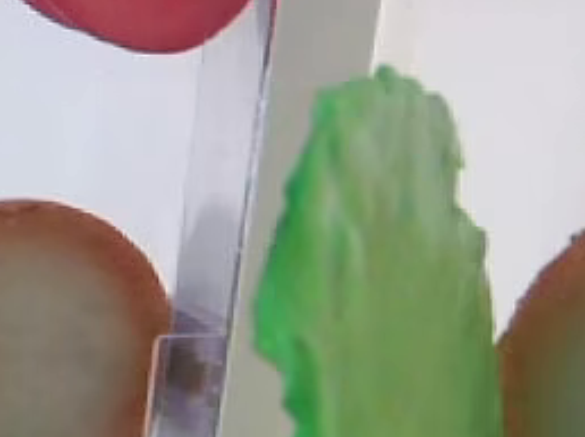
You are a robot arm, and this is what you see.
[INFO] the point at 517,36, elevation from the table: 0.000 m.
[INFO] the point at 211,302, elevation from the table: 0.016 m.
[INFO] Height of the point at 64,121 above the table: 0.000 m.
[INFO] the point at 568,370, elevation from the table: 0.019 m.
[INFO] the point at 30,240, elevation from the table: 0.056 m.
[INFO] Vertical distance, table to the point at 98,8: 0.060 m.
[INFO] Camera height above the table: 0.177 m.
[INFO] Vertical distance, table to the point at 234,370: 0.026 m.
